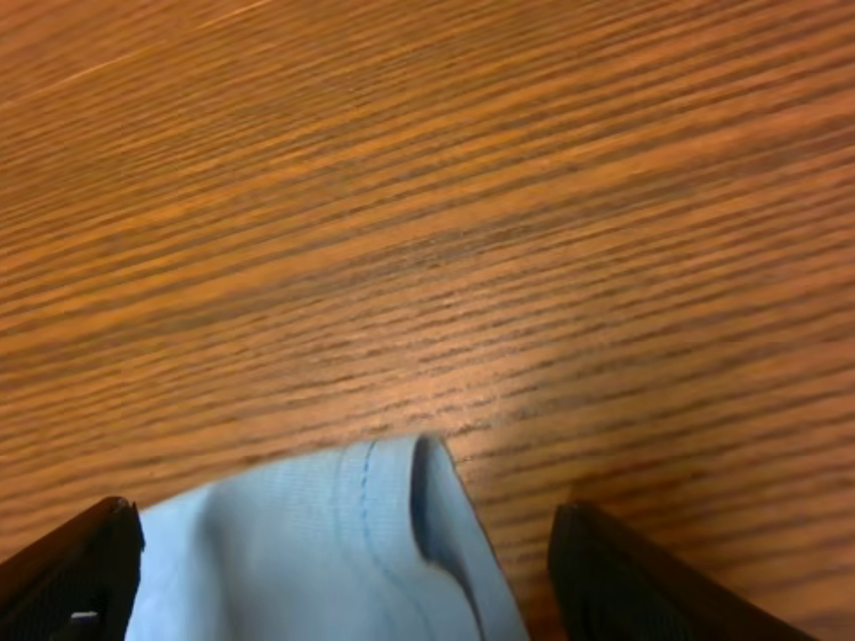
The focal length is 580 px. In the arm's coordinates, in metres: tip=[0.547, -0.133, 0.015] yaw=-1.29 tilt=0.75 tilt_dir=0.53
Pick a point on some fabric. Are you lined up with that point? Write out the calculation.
Fabric: at (326, 545)
Going straight down, the gripper lands at: (365, 524)
Gap right in the image ≈ -0.007 m
Gap up in the image ≈ -0.004 m
Image right, in the arm's axes = (cos(yaw), sin(yaw)) = (cos(-1.29), sin(-1.29)) = (0.277, -0.961)
Image up, in the arm's axes = (-sin(yaw), cos(yaw)) = (0.961, 0.277)
Move = gap right * image right + gap up * image up = -0.007 * (0.277, -0.961) + (-0.004) * (0.961, 0.277) = (-0.006, 0.006) m
Goal = tip + move = (0.547, -0.133) + (-0.006, 0.006) = (0.541, -0.127) m
Length of the move = sqrt((-0.006)^2 + 0.006^2) = 0.008 m
Lined up (within 0.02 m)? 0.008 < 0.02, so yes
